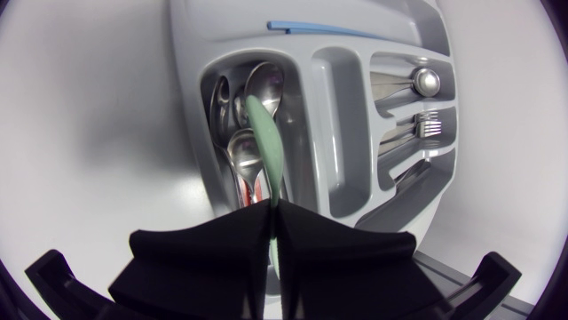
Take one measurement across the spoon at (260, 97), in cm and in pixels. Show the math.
True size ≈ 2.4 cm
Opposite edges: (244, 87), (277, 108)
Size in pixels = √((277 - 244)² + (108 - 87)²) = 39 px
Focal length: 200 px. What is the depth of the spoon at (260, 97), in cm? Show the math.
Depth = focal length · true size / size in pixels = 200 · 2.4 / 39 = 12.3 cm
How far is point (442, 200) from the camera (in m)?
0.477
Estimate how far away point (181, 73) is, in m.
0.092
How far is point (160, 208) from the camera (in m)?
0.126
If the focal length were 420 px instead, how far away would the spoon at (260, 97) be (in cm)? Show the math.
Depth = focal length · true size / size in pixels = 420 · 2.4 / 39 = 25.8 cm
